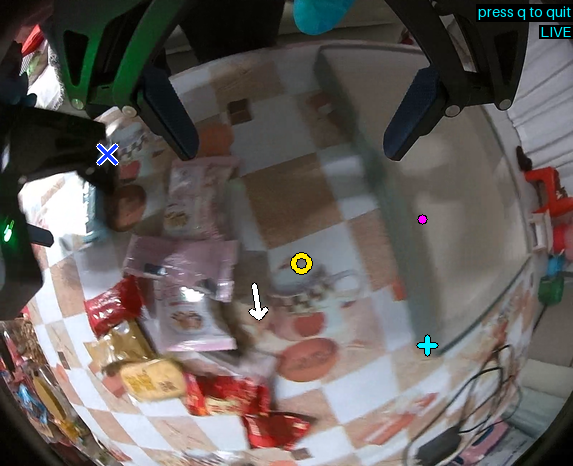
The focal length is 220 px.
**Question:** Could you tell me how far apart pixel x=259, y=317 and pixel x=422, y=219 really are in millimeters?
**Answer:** Approx. 181 mm

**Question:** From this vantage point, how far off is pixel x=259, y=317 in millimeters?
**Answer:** Approx. 176 mm

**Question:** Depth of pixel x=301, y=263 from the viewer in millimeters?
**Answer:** Approx. 185 mm

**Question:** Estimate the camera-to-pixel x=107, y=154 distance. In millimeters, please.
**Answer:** Approx. 159 mm

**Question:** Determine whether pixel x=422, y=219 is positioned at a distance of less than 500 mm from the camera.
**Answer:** Yes

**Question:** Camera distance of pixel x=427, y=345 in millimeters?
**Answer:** Approx. 179 mm

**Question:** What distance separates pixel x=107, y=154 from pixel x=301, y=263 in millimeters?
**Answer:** Approx. 223 mm

